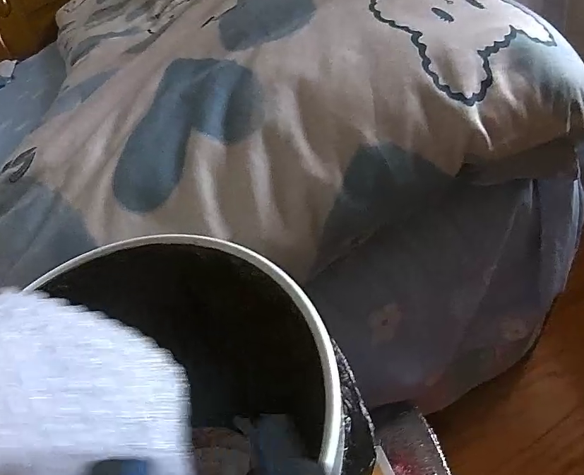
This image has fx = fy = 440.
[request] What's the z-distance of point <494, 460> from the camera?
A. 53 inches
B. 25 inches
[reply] B
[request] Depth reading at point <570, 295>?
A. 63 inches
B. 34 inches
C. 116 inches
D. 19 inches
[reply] B
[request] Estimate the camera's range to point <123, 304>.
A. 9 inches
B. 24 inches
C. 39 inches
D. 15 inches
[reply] A
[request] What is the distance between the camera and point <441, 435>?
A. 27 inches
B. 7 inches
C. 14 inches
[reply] A
